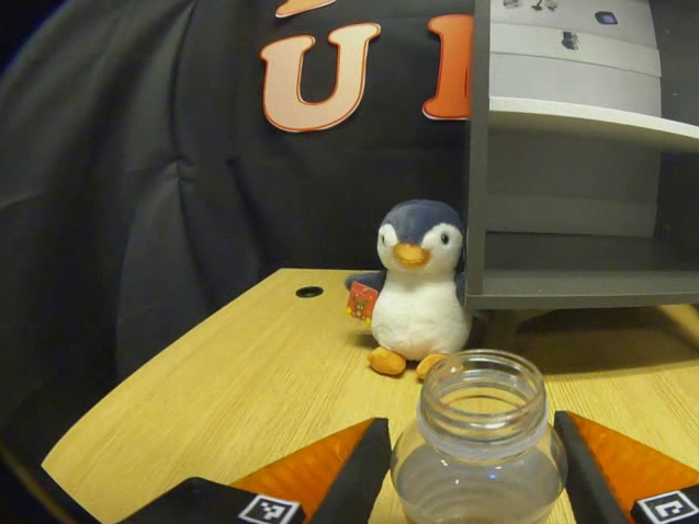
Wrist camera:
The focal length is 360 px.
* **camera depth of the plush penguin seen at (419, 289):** 40 cm.
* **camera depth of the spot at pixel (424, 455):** 10 cm.
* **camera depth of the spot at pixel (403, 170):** 75 cm.
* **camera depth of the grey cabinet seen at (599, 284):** 30 cm.
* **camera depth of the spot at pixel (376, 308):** 44 cm.
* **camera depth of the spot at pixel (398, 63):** 68 cm.
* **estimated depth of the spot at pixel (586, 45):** 41 cm.
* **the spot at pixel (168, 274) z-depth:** 85 cm.
